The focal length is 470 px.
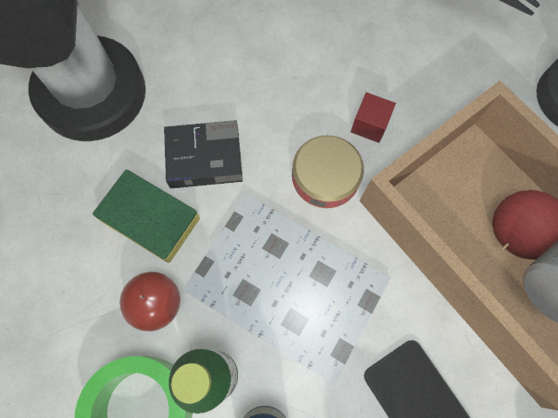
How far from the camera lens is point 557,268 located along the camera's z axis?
1.411ft

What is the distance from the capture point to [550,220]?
1.611ft

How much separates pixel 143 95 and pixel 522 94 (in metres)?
0.500

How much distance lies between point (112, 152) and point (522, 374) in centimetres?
53.7

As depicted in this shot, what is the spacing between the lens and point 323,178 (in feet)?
1.810

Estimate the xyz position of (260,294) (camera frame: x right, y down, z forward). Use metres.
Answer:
(-0.021, 0.097, 0.532)

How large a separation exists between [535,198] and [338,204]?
21.2 cm

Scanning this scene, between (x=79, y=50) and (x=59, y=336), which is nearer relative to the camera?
(x=79, y=50)

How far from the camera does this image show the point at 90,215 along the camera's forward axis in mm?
572

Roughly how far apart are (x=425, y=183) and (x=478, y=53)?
0.697ft

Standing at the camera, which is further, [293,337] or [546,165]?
[546,165]

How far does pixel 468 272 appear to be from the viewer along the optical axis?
48.0cm

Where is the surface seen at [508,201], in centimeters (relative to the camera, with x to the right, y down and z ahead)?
(25.4, -0.8, 52.2)

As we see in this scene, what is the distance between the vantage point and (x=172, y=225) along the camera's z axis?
54.0cm

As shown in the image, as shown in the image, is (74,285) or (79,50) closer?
(79,50)

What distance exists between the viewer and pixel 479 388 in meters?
0.517

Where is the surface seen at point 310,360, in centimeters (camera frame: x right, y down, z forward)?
(3.4, 16.5, 51.2)

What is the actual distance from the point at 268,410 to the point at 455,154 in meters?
0.379

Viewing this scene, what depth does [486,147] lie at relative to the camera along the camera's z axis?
601mm

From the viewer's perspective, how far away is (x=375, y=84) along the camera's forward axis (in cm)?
63.1

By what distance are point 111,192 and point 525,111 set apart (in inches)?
19.09
